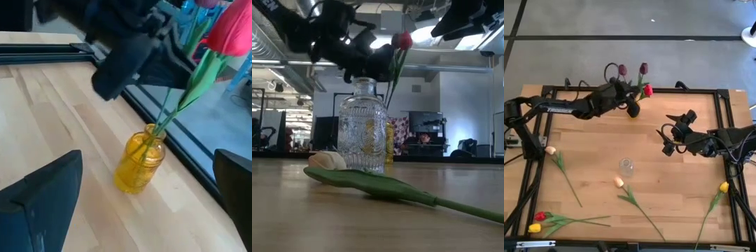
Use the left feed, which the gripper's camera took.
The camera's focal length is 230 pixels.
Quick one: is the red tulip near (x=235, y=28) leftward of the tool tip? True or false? false
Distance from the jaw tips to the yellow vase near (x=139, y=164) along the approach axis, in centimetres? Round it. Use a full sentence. The gripper's remaining advance to be level with the yellow vase near (x=139, y=164) is 22 centimetres.
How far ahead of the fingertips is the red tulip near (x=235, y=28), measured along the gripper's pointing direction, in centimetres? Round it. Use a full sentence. Moving straight along its axis, the tool tip reaches the level of the red tulip near (x=235, y=28) after 10 centimetres.
